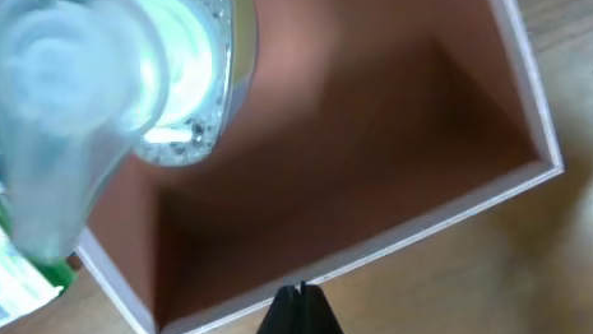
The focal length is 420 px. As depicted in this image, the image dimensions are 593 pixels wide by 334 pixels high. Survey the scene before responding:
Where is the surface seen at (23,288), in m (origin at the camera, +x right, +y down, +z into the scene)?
(-0.165, 0.074, 0.253)

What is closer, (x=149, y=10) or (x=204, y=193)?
(x=149, y=10)

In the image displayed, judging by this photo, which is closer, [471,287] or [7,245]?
[7,245]

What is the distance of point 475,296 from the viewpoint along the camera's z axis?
288mm

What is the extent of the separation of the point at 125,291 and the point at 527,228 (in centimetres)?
24.6

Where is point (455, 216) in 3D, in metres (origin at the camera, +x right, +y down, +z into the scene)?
(0.065, 0.020, 0.167)

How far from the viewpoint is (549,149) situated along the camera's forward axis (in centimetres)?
16.0

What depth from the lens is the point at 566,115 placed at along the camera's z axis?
248 mm

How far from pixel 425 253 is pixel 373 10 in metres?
0.159

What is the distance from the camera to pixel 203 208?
263 mm

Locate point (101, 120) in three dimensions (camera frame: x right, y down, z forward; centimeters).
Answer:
(-4.1, -1.0, 8.8)

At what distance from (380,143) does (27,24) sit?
202mm

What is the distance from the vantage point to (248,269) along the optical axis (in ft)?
0.691

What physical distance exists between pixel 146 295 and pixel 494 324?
24.1 cm

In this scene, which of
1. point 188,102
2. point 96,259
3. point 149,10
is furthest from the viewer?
point 96,259

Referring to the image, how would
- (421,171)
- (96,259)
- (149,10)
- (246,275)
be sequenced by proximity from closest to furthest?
(149,10), (96,259), (246,275), (421,171)

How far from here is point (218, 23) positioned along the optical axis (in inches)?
5.41

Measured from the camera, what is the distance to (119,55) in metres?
0.090

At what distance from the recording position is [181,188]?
0.259 metres

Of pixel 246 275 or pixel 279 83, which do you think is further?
pixel 279 83

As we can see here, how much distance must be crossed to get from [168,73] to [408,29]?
168mm

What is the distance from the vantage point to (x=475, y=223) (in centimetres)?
27.1

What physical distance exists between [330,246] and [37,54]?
0.475 ft
